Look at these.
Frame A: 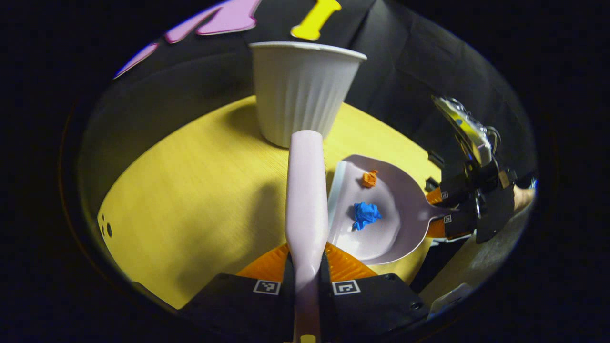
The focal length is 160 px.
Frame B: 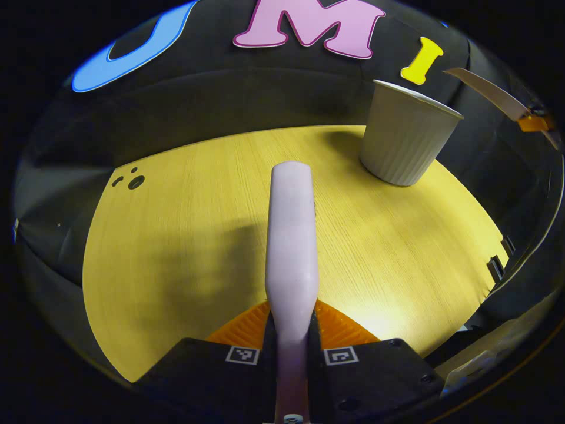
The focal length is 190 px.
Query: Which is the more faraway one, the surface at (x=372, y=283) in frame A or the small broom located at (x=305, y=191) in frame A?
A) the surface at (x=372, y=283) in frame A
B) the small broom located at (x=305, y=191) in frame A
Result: B
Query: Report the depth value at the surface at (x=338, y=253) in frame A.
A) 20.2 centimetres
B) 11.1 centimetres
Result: B
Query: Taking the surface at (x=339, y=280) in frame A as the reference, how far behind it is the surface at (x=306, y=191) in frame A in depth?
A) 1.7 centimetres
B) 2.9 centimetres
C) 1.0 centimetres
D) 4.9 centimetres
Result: D
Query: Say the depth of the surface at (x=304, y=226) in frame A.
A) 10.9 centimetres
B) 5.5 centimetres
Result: A
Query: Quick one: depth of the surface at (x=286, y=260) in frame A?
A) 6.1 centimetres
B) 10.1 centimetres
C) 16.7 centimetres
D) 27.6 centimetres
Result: B
